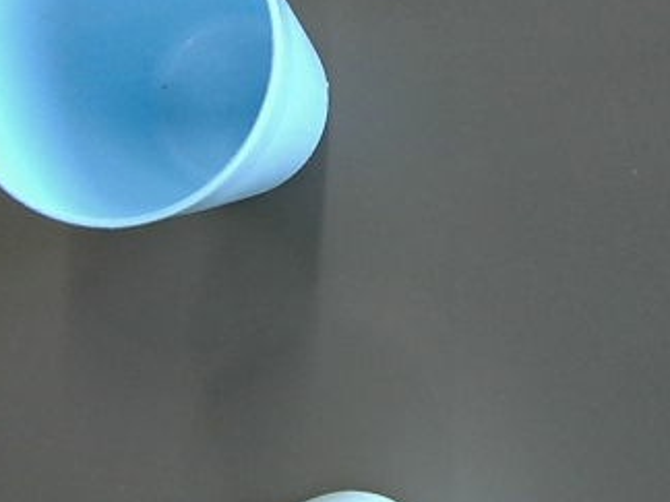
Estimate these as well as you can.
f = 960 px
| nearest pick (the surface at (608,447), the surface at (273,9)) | surface at (273,9) |
